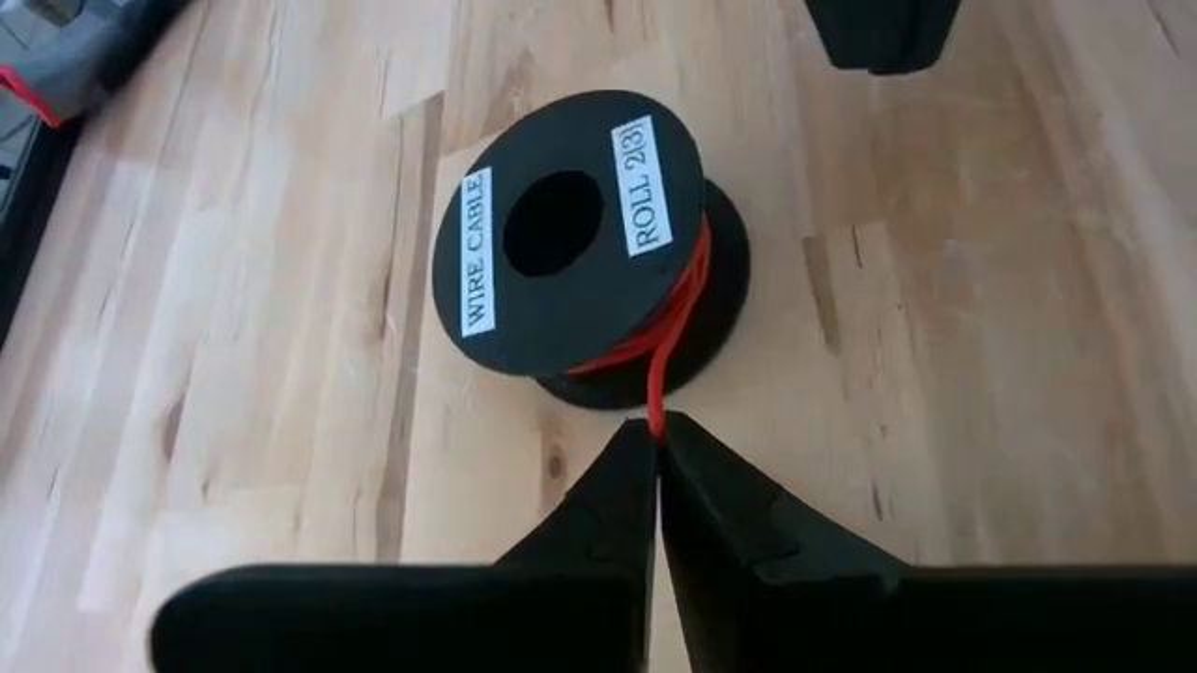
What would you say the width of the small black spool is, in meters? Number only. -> 0.074
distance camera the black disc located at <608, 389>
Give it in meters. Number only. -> 0.149
